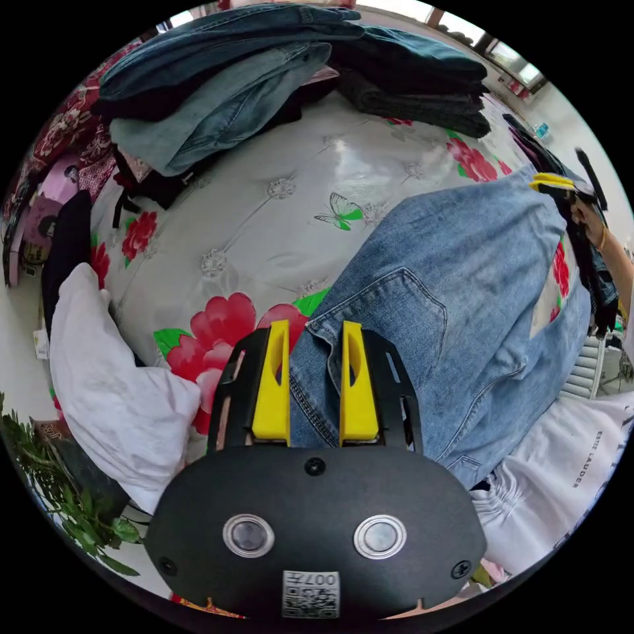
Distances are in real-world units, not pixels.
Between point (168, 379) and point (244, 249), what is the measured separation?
0.181m

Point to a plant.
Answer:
(59, 489)

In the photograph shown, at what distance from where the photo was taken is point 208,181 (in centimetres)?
20.9

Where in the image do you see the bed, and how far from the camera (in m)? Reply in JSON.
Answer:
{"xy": [264, 231], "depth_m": 0.212}

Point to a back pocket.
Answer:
(396,317)

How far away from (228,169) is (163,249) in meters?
0.159

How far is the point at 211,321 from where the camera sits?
20.8 cm

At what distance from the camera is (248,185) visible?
21.2 centimetres

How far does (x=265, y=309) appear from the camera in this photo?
211 millimetres

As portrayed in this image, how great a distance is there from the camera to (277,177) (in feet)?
0.702

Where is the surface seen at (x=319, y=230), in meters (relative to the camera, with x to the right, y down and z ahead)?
(-0.001, -0.115, 0.215)

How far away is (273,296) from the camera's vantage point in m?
0.211

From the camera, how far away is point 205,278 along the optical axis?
20.8cm

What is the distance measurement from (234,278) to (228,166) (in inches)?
7.85

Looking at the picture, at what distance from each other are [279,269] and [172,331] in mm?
169

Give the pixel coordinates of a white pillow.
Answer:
[112, 389]

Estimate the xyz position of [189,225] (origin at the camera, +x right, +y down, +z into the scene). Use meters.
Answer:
(-0.191, -0.140, 0.207)

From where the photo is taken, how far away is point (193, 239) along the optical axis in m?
0.208
